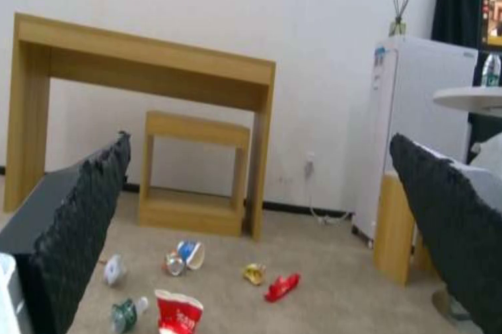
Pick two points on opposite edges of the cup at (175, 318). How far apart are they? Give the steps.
True span ≈ 12.6 cm
Opposite edges: (158, 315), (198, 324)
Apparent span = √((198 − 158)² + (324 − 315)²) = 41 px
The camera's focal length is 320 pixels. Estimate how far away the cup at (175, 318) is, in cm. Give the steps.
Distance = focal length × true span ÷ apparent span = 320 × 12.6 ÷ 41 = 98.3 cm
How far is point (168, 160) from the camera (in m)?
2.27
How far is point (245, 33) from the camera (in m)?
2.31
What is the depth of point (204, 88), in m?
2.01
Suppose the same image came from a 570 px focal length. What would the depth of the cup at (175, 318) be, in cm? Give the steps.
Distance = focal length × true span ÷ apparent span = 570 × 12.6 ÷ 41 = 175.2 cm
